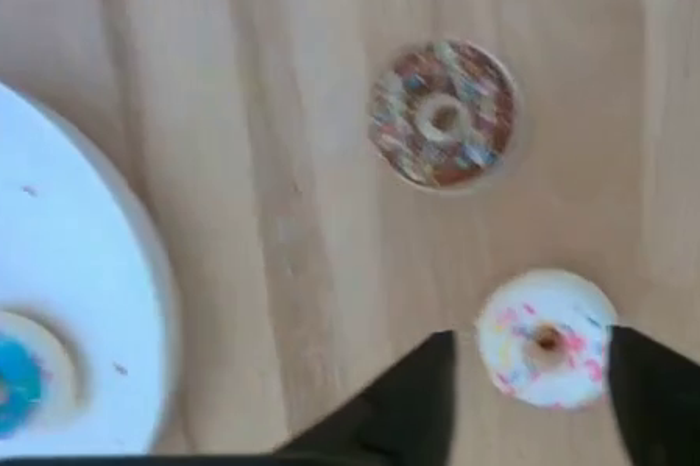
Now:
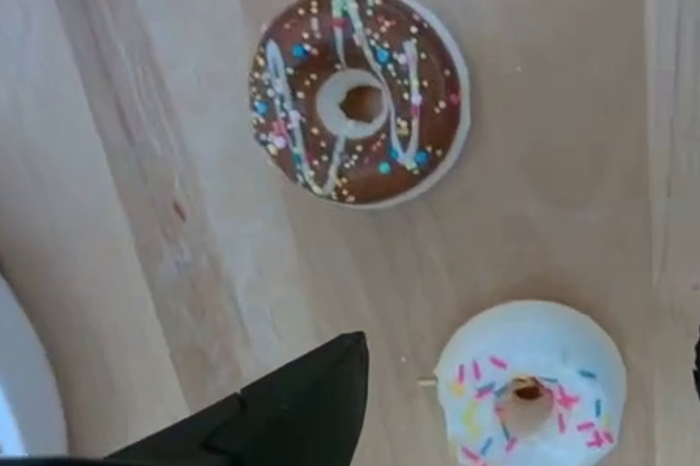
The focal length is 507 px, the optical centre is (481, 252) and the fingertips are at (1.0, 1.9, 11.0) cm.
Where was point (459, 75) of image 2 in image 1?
[516, 105]
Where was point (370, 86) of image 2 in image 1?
[453, 108]
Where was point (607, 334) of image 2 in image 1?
[607, 297]
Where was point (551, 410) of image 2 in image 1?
[564, 353]
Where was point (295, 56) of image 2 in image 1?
[411, 84]
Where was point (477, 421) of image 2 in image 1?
[510, 355]
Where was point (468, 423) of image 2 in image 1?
[503, 355]
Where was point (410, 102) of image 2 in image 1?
[484, 118]
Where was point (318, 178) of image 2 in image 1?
[416, 167]
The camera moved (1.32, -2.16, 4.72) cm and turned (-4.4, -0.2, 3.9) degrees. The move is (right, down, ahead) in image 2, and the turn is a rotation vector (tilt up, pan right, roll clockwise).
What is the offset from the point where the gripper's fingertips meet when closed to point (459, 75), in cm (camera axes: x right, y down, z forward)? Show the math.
Match in image 1: (516, 105)
Lens distortion: small
Corrected for the turn = (516, 105) rotated by (4.4, 0.2, -3.9) degrees = (507, 60)
Parallax in x = 507 - 459 = 48 px
Pixels from centre = 507 - 481 = 26 px
Depth = (focal length * move right - pixels from centre * move ahead) / parallax = (507 * 1.32 - 26 * 4.72) / 48 = (669.24 - 122.72) / 48 = 546.52 / 48 = 11.4 cm
Right of the camera = (x - centre x) * depth / focal length = (459 - 481) * 11.4 / 507 = -0.5 cm
Down from the camera = (y - centre y) * depth / focal length = (75 - 252) * 11.4 / 507 = -4.0 cm
Offset = (right, down, depth) - fingertips = (-0.5, -4.0, 11.4) - (1.0, 1.9, 11.0) = (-1.5, -5.9, 0.4) cm
Between the fingers? no
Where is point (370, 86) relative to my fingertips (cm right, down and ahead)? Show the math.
Match in image 1: (453, 108)
Lens distortion: small
Corrected for the turn = (453, 108) rotated by (4.4, 0.2, -3.9) degrees = (443, 67)
Parallax in x = 443 - 370 = 73 px
Pixels from centre = 443 - 481 = -38 px
Depth = (focal length * move right - pixels from centre * move ahead) / parallax = (507 * 1.32 - (-38) * 4.72) / 73 = (669.24 - (-179.36)) / 73 = 848.6 / 73 = 11.6 cm
Right of the camera = (x - centre x) * depth / focal length = (370 - 481) * 11.6 / 507 = -2.5 cm
Down from the camera = (y - centre y) * depth / focal length = (86 - 252) * 11.6 / 507 = -3.8 cm
Offset = (right, down, depth) - fingertips = (-2.5, -3.8, 11.6) - (1.0, 1.9, 11.0) = (-3.5, -5.7, 0.6) cm
Between the fingers? no
